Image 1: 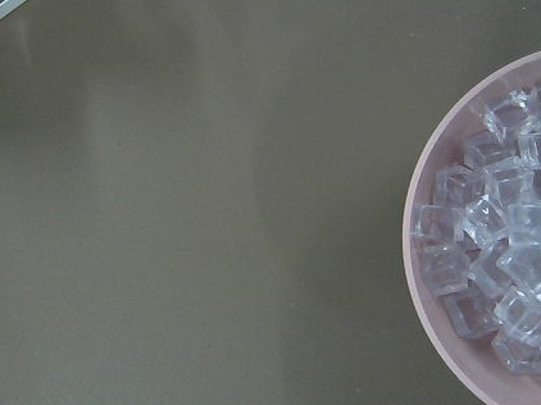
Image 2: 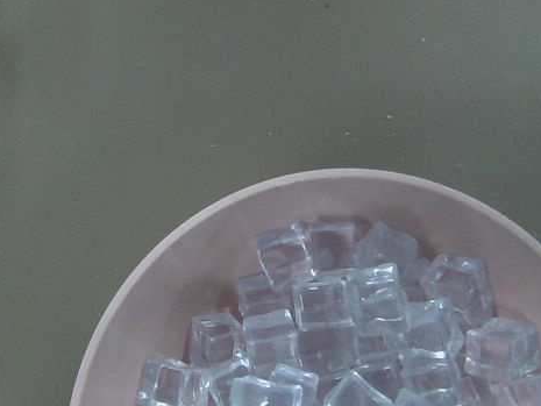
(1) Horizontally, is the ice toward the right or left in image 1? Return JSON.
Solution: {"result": "right"}
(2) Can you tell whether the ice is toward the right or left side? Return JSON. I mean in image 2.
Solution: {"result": "right"}
